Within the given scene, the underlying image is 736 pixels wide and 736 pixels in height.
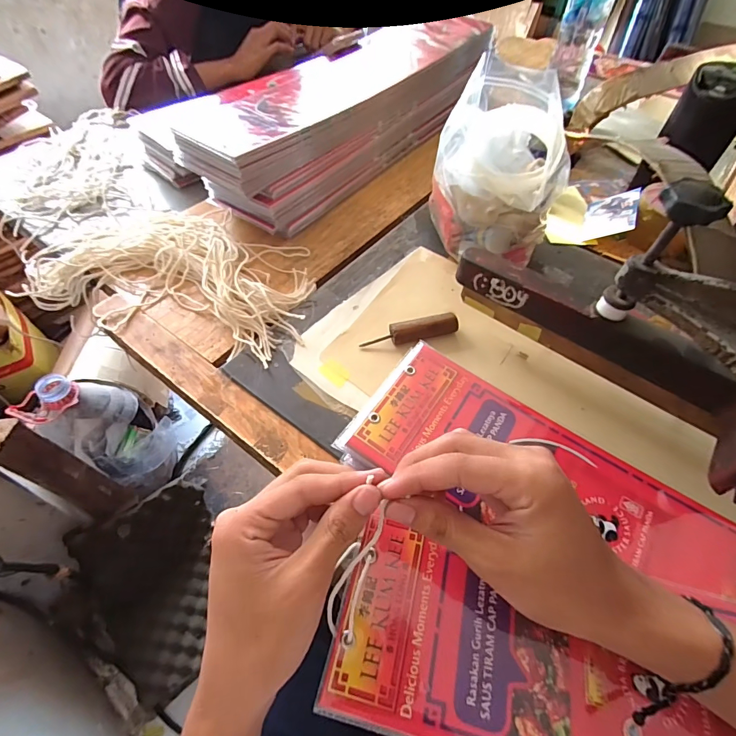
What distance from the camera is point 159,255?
441mm

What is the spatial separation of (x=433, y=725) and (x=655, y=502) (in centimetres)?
19.5

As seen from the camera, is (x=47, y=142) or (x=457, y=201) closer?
(x=457, y=201)

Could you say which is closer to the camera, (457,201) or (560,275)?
(457,201)

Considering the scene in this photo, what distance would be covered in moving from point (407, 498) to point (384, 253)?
340 mm

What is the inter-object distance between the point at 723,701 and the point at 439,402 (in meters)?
0.207

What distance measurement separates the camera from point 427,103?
24.89 inches

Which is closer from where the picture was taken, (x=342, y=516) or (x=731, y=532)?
(x=342, y=516)

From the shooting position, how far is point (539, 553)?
19.3 cm

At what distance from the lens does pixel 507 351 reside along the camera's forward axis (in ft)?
1.303

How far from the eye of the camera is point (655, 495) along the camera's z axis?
0.912 feet

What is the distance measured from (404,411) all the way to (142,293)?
321 millimetres

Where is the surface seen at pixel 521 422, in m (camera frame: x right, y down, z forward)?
(0.113, 0.040, 0.303)

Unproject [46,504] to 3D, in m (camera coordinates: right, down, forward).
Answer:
(-0.661, 0.281, 0.844)

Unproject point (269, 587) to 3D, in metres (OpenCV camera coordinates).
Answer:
(-0.047, 0.104, 0.194)

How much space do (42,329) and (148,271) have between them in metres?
1.116

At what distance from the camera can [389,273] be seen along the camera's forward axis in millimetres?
461

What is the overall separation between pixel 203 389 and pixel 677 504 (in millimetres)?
375

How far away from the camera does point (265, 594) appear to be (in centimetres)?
19.3

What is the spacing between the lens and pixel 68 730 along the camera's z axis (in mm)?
730

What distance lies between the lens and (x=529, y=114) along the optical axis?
387 millimetres

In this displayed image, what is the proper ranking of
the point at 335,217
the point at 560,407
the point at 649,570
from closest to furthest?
the point at 649,570 → the point at 560,407 → the point at 335,217

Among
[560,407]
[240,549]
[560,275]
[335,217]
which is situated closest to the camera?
[240,549]
